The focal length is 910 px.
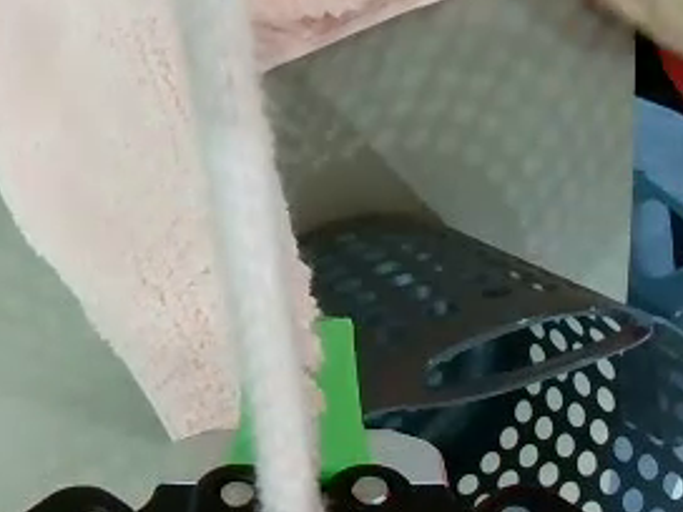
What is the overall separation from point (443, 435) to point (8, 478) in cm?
27.7

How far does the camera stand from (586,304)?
34.0 cm

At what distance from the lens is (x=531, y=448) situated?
0.553m

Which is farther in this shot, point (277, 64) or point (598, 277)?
point (598, 277)

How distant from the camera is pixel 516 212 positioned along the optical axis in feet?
1.847

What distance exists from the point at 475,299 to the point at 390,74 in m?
0.188

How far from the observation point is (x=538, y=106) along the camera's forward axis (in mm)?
542

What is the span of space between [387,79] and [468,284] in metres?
0.170

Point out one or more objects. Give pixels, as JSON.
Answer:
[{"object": "basket", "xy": [538, 360]}]

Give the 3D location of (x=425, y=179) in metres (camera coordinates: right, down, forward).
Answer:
(0.050, -0.045, 0.533)

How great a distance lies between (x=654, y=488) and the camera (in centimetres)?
46.6

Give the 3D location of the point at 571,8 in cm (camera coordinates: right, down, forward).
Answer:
(14.2, -14.7, 52.6)

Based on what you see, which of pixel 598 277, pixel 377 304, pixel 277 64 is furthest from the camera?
pixel 598 277

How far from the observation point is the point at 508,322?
1.068ft

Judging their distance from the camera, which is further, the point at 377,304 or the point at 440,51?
the point at 440,51

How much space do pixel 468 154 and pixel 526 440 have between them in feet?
0.600

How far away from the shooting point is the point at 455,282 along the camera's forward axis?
384mm

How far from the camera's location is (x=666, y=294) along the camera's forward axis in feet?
4.411
